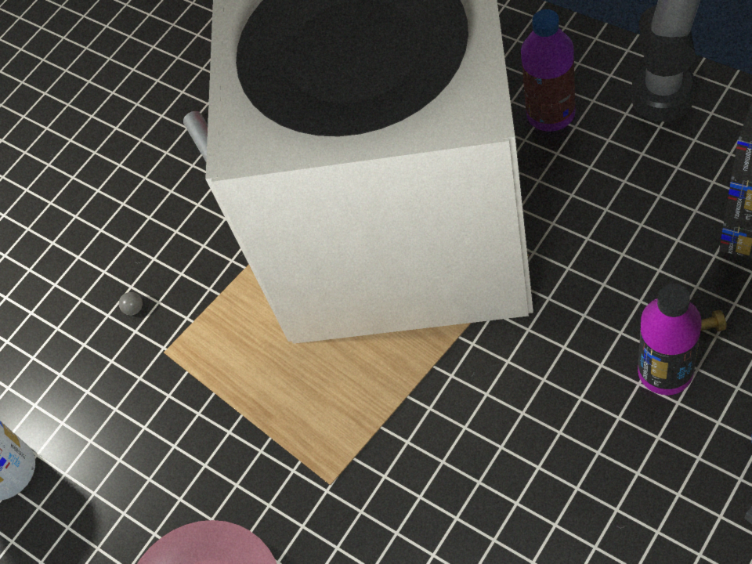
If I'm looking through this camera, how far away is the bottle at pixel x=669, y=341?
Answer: Approximately 1.13 meters
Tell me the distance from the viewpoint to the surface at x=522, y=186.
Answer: Approximately 1.40 meters
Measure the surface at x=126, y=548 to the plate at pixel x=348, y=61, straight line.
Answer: Approximately 0.58 meters
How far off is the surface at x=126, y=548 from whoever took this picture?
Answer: Approximately 1.25 meters
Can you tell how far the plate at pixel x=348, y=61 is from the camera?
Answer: Approximately 1.10 meters
